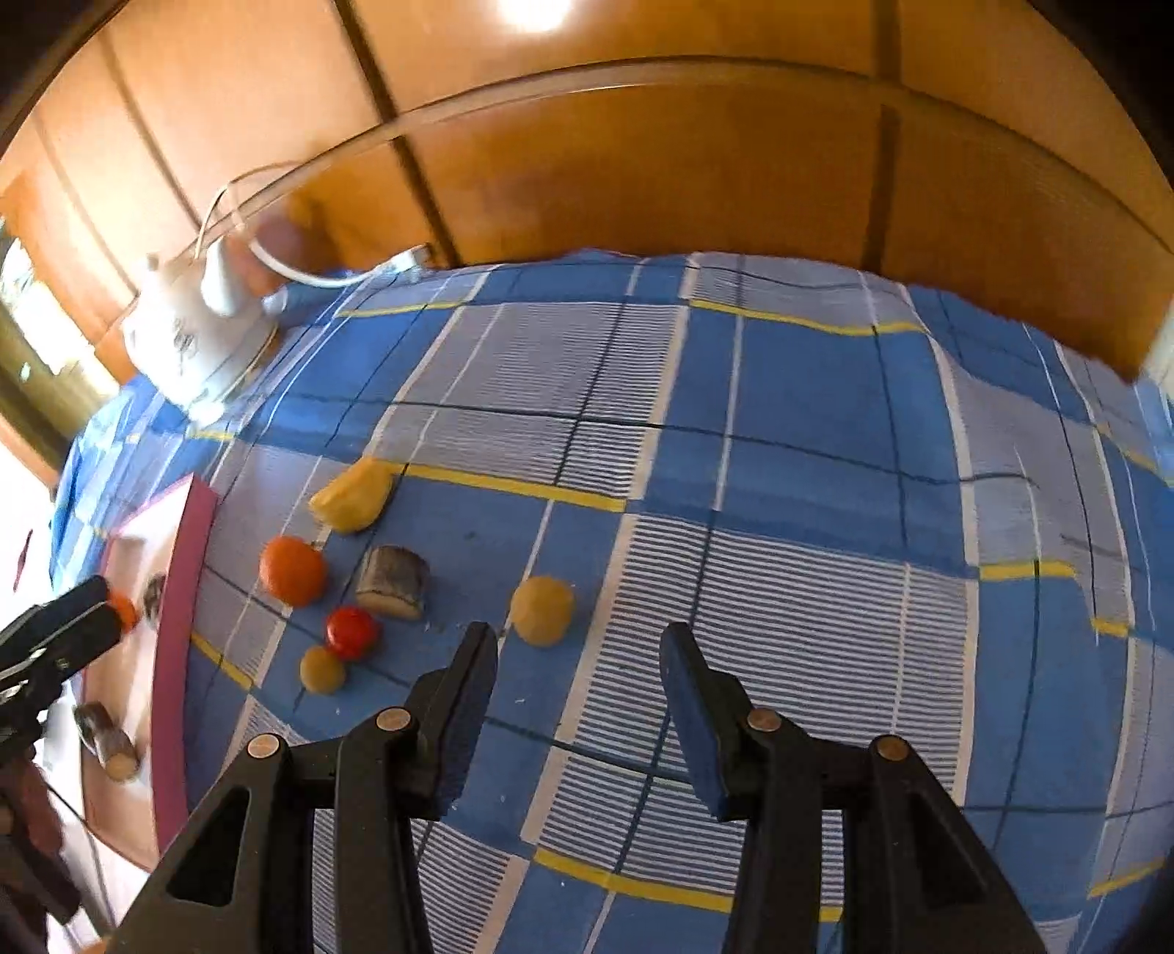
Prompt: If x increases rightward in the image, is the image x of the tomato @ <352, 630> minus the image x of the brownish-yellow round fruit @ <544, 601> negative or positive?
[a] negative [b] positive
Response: a

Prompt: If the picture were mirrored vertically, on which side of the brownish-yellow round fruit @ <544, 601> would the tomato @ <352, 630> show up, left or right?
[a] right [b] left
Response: b

